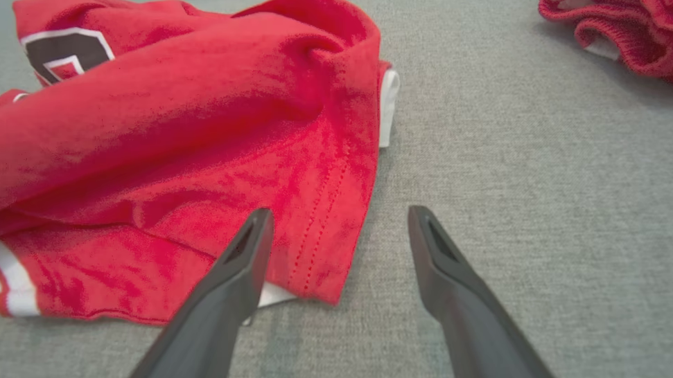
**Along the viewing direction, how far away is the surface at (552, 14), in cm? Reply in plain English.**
Along the camera's viewing axis, the surface at (552, 14) is 21.1cm out.

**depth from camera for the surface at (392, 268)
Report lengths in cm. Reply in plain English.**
From the lens, the surface at (392, 268) is about 12.5cm away.

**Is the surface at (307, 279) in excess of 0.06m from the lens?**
yes

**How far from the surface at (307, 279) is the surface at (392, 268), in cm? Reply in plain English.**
The estimated distance from the surface at (307, 279) to the surface at (392, 268) is 3.2cm.

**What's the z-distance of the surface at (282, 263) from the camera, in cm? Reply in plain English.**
The distance from the camera to the surface at (282, 263) is 11.9cm.

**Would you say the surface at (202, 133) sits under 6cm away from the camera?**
no

